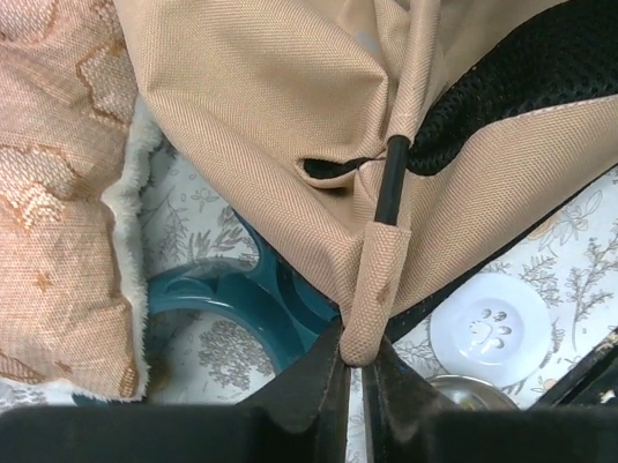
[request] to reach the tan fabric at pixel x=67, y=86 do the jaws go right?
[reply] No.
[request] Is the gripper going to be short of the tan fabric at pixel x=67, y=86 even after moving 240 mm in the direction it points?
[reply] No.
